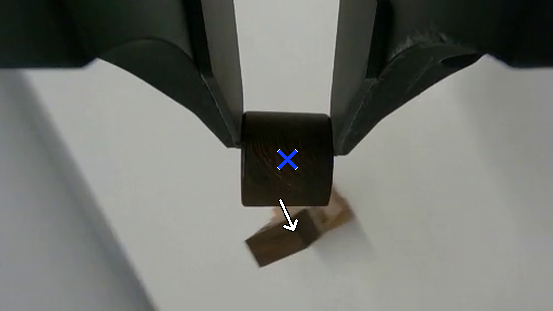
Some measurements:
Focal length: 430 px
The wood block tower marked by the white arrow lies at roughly 15 inches from the camera.
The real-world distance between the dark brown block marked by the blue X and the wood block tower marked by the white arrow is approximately 9 inches.
